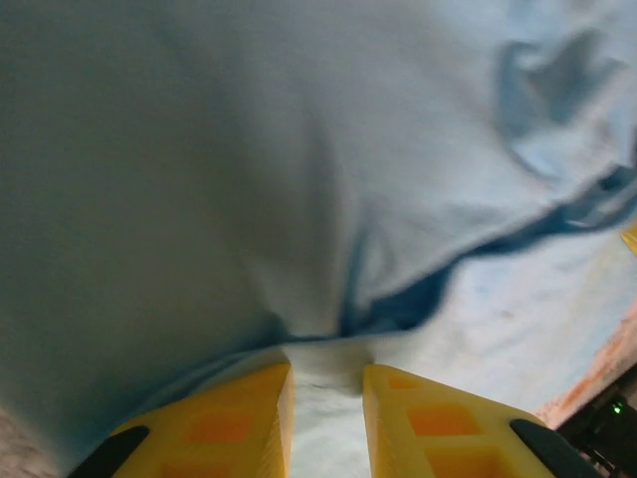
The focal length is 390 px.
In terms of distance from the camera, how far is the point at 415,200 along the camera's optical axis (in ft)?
0.297

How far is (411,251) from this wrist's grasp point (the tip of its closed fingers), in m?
0.038

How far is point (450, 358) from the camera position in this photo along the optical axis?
132 mm

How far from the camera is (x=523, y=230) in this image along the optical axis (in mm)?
119

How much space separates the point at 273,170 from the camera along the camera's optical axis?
71 millimetres

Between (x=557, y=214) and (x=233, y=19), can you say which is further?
(x=557, y=214)

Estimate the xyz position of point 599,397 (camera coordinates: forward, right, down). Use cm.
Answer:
(41.8, 30.3, 17.2)

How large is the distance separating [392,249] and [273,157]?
0.127 ft

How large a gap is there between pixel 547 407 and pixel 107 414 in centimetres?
33.2

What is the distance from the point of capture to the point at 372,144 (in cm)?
7.8

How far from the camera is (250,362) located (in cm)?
8.7

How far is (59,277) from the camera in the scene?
0.063 m

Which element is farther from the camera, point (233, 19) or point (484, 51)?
point (484, 51)

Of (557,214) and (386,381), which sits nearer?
(386,381)

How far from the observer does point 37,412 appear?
0.072m

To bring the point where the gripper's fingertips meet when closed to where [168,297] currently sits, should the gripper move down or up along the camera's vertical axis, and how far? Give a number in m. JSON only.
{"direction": "up", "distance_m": 0.023}

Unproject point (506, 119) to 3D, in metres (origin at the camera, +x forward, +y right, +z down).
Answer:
(0.092, 0.044, -0.029)

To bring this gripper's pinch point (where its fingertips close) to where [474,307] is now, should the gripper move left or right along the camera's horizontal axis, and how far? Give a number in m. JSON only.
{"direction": "right", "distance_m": 0.046}

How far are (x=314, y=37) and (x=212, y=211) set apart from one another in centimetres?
3.4

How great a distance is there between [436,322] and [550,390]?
8.34 inches

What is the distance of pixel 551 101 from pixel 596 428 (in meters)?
0.470

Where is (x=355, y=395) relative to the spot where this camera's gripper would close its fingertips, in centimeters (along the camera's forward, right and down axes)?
(1.2, 0.7, 0.8)

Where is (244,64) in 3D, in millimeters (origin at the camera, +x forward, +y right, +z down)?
(60, -12, -27)

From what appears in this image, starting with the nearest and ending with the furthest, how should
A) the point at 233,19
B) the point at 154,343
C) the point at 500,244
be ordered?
the point at 233,19
the point at 154,343
the point at 500,244

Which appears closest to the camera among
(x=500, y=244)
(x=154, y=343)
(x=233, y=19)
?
(x=233, y=19)

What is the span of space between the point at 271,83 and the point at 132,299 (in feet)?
0.150

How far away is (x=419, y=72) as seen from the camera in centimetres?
7.6
